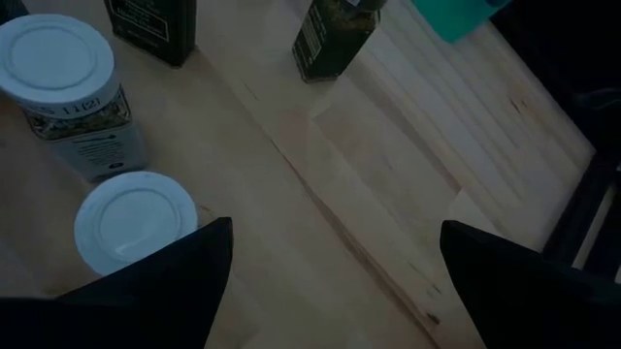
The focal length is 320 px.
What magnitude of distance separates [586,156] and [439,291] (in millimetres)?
329

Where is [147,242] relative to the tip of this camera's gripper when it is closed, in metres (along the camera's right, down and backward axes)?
(-0.077, 0.008, -0.016)

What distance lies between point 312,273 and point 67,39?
211 mm

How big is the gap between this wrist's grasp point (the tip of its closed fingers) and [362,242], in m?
0.175

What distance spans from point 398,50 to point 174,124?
0.259 meters

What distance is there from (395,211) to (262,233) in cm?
12.8

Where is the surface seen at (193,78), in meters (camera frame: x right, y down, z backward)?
(-0.101, -0.083, -0.267)

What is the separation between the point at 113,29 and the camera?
0.810ft

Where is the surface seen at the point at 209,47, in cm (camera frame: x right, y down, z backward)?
(-9.3, -11.5, -28.0)

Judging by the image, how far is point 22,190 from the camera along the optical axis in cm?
20.3

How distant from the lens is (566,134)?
43.2cm

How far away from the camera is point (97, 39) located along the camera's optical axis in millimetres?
142

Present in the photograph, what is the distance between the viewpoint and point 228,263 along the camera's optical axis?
100mm

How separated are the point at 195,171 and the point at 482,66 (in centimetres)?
38.2

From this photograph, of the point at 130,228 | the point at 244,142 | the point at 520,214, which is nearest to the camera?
the point at 130,228

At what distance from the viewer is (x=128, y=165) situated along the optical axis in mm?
215

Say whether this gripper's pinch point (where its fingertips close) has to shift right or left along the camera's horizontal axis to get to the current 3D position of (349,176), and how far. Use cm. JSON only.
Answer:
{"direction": "right", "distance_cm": 2.4}

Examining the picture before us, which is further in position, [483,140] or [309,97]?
[483,140]

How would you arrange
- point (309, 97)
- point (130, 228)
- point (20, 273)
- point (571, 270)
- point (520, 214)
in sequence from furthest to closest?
1. point (520, 214)
2. point (309, 97)
3. point (20, 273)
4. point (130, 228)
5. point (571, 270)

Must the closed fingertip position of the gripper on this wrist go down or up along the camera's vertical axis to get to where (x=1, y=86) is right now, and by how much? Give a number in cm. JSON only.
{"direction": "up", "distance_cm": 5.4}

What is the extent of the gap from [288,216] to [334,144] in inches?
3.24

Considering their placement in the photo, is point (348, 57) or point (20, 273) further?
point (348, 57)

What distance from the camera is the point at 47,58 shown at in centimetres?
13.2

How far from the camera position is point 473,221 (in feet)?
1.073

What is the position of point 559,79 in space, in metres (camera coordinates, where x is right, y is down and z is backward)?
(0.344, -0.135, -0.435)

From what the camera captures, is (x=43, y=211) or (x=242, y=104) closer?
(x=43, y=211)

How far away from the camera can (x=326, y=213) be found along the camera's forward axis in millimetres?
273
